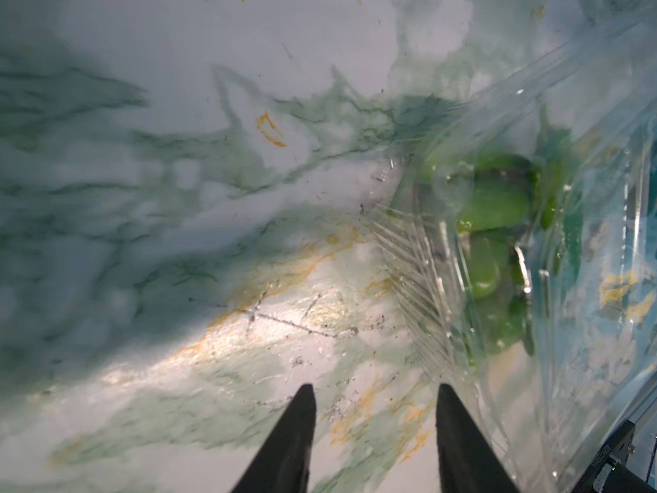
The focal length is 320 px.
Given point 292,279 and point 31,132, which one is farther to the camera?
point 292,279

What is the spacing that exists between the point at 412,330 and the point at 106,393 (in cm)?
12.5

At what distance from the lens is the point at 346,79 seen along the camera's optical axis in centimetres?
11.8

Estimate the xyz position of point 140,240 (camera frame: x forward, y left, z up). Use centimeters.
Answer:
(10.5, 5.5, 0.2)

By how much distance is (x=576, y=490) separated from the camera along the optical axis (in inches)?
14.40

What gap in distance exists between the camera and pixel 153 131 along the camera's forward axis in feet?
0.322

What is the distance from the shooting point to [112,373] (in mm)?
113

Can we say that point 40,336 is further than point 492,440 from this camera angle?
No

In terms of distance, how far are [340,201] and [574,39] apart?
0.181m

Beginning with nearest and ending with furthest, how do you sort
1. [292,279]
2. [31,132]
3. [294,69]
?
[31,132]
[294,69]
[292,279]

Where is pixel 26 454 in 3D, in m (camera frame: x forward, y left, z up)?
(0.109, 0.085, -0.055)

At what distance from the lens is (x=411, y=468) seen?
20.2 cm

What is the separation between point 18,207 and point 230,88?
6.1 cm

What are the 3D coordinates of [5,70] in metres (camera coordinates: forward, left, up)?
(0.083, 0.075, 0.039)

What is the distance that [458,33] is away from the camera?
134 millimetres

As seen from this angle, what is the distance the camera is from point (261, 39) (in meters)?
0.103

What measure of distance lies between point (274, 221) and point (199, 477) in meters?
0.097

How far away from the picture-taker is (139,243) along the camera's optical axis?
10.5 centimetres

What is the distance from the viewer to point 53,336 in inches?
4.07

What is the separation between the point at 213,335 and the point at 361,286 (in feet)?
0.204

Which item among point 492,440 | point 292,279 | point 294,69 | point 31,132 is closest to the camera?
point 31,132

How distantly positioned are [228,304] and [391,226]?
0.073 metres
